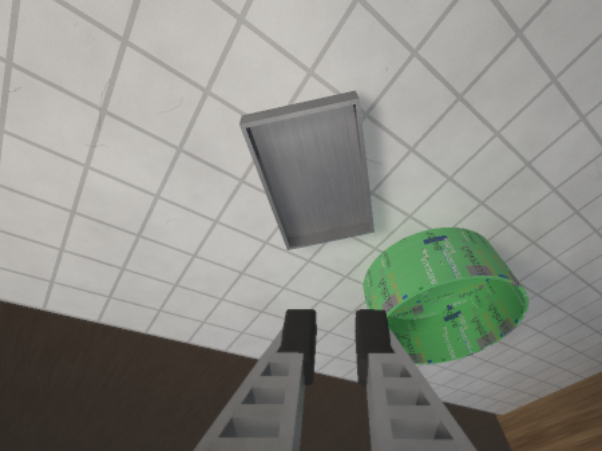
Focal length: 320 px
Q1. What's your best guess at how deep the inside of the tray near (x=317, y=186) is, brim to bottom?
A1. Approximately 0.4 inches.

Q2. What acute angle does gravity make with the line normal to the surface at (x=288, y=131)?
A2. Approximately 0°.

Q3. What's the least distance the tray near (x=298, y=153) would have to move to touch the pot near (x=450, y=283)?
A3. Approximately 1.3 inches.

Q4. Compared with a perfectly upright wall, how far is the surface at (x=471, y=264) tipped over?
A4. Approximately 1°.

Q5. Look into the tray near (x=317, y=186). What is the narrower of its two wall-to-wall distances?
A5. Approximately 2.5 inches.

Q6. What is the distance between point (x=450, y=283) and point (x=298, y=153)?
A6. Approximately 7.8 inches.

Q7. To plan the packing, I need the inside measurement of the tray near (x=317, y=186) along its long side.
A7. Approximately 3.7 inches.

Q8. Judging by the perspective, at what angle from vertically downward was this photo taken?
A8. Approximately 39°.

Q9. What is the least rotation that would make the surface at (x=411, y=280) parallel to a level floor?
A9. Approximately 89°.

